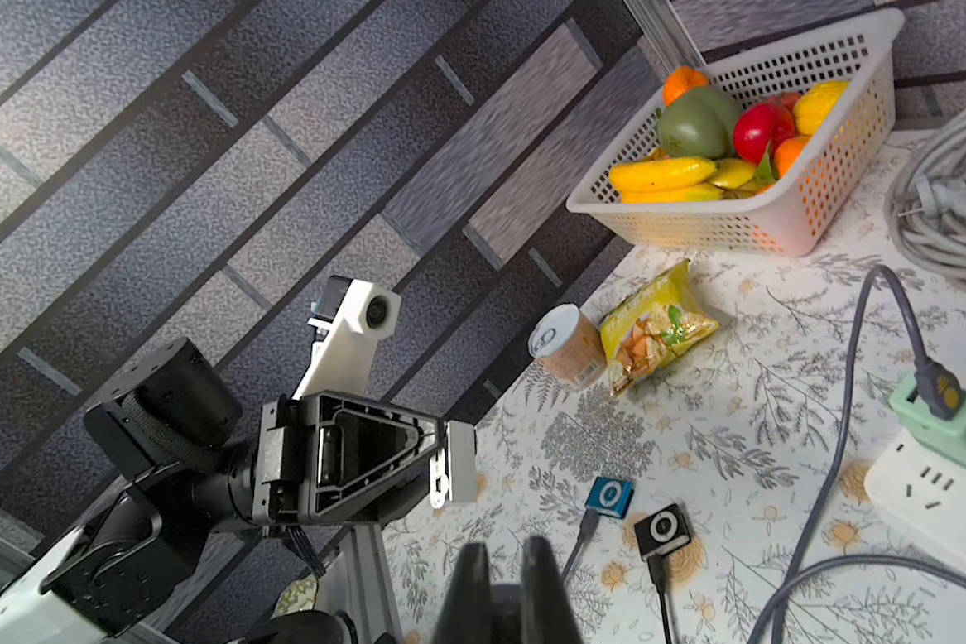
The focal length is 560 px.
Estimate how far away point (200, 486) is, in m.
0.36
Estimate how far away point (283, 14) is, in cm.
64.4
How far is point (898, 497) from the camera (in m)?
0.33
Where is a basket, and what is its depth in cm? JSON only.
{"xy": [780, 222], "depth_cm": 51.6}
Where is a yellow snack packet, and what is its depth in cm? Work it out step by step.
Position in the image: (658, 322)
Opposite edges: (630, 296), (673, 360)
Size in pixels = √((673 − 630)² + (360 − 296)²) = 77 px
Physical size ≈ 8.2 cm
Depth = focal length × physical size / size in pixels = 560 × 8.2 / 77 = 59.6 cm
